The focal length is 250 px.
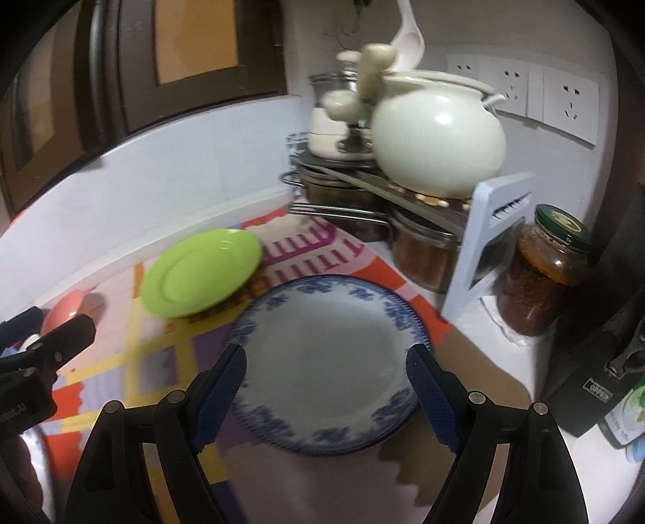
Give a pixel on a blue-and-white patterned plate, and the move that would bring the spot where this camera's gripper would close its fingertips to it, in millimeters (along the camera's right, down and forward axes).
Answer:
[323,355], offset (-4, 43, 116)

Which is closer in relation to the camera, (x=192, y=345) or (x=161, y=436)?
(x=161, y=436)

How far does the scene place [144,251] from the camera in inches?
15.06

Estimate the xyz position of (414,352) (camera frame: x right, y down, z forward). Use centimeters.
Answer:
(3.8, 3.2, 10.0)

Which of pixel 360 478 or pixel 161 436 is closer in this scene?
pixel 161 436

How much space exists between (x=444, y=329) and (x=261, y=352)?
8.00 inches

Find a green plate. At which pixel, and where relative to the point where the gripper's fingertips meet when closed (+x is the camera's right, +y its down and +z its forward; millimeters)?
[202,272], offset (-199, -44, 233)

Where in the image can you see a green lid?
(563, 226)

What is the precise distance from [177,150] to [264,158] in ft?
0.565

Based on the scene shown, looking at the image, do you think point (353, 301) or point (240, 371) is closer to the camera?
point (240, 371)

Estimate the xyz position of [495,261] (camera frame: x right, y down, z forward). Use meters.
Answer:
(0.230, -0.021, 0.282)

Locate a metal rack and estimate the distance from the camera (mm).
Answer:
[402,197], 237 mm

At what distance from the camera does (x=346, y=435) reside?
0.563 ft

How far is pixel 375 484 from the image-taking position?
0.144m

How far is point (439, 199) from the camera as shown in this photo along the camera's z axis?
22.1 cm

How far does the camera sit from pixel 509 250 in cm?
29.2

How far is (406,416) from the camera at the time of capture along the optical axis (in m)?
0.176

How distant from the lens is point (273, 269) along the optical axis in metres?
0.361

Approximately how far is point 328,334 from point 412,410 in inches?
4.75

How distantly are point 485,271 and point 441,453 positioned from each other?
0.228m

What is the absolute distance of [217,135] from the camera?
36.3cm

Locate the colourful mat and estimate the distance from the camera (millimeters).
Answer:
[161, 363], 239 millimeters

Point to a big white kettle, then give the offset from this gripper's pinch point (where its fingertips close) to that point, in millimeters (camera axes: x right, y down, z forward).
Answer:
(440, 137), offset (94, -153, 39)
